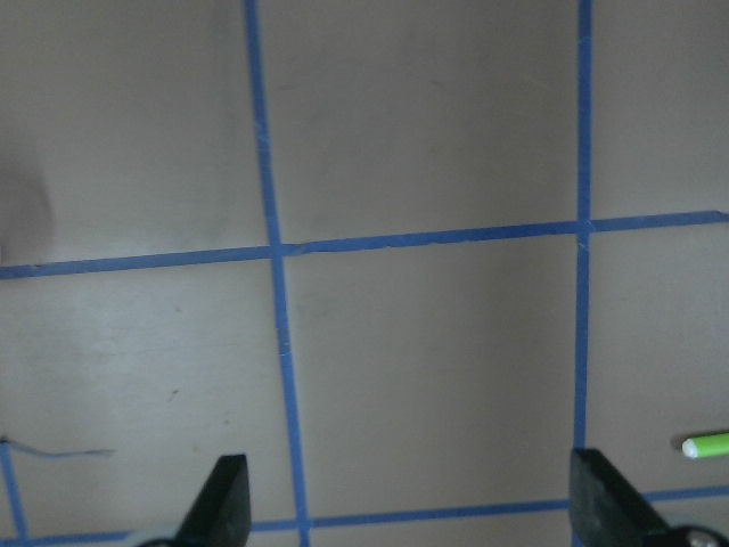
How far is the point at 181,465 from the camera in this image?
44.7cm

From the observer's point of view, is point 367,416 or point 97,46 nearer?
point 97,46

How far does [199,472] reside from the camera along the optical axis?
44.9 centimetres

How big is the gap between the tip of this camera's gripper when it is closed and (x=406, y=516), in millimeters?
339

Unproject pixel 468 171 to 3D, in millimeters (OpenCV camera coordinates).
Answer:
(73, -74, 397)

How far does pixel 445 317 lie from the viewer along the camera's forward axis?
422 mm

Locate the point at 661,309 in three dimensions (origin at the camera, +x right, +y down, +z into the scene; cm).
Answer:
(23.3, 3.2, 42.2)

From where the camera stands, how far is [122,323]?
419 millimetres

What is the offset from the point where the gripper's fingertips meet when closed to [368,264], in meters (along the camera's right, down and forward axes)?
(-0.013, -0.064, 0.252)

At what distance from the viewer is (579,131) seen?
0.392 metres

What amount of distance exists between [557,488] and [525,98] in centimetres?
32.6

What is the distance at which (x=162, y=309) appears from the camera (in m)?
0.418

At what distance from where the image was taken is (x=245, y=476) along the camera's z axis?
0.141 m

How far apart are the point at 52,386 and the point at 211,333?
5.53 inches

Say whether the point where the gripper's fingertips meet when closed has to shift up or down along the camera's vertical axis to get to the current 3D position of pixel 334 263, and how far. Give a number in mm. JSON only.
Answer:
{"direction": "up", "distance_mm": 65}

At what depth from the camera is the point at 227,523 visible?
0.123 metres

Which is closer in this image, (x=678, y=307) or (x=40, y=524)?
(x=678, y=307)

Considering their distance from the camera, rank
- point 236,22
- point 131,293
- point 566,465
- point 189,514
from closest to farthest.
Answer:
point 189,514, point 236,22, point 131,293, point 566,465

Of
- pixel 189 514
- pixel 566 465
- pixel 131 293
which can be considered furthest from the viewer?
pixel 566 465

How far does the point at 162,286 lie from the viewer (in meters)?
0.414

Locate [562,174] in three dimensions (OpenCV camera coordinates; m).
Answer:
(0.144, -0.072, 0.398)

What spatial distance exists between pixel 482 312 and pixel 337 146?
0.172 m

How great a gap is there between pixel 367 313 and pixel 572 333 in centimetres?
16.6

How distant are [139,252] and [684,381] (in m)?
0.452

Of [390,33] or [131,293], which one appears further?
[131,293]

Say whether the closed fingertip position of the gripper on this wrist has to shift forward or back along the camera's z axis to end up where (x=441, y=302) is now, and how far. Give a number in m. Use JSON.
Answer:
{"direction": "forward", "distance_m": 0.259}

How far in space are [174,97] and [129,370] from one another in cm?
21.9
